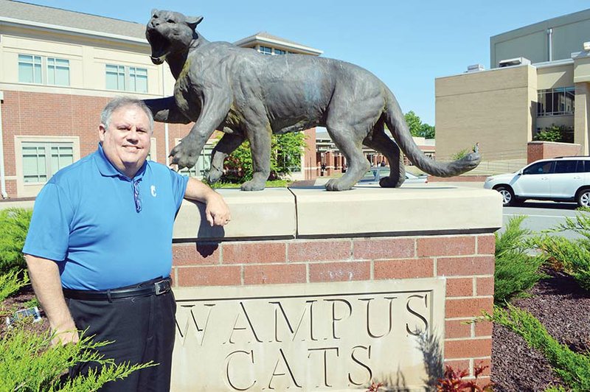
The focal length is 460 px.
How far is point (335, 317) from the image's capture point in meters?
2.84

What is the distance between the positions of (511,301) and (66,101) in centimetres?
2353

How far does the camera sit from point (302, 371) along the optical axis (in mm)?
2855

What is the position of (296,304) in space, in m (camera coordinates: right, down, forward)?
(0.01, 0.66, 2.82)

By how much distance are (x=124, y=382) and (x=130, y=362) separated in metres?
0.11

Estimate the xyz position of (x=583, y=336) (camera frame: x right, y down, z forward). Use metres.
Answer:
(2.30, 1.12, 3.69)

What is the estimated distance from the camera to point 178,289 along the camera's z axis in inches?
108

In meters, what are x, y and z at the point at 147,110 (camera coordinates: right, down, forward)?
(-0.71, -0.42, 2.25)

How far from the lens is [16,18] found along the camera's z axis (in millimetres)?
21359

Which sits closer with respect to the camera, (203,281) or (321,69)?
(203,281)

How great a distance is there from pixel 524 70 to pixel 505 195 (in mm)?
23712

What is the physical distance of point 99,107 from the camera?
78.7 feet

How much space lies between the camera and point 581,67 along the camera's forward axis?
32312 millimetres

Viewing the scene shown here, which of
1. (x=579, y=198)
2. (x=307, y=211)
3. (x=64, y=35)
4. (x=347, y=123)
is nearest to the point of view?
(x=307, y=211)

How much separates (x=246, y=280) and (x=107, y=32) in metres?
25.3

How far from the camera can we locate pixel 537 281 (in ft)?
15.7

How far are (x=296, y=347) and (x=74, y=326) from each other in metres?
1.31

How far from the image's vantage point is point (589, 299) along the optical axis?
451 cm

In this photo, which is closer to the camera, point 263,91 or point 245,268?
point 245,268

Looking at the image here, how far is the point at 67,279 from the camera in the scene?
6.75 feet

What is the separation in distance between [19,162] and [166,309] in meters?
23.2

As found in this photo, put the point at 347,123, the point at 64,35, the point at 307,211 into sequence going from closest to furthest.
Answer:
the point at 307,211, the point at 347,123, the point at 64,35

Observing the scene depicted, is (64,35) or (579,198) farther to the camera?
(64,35)
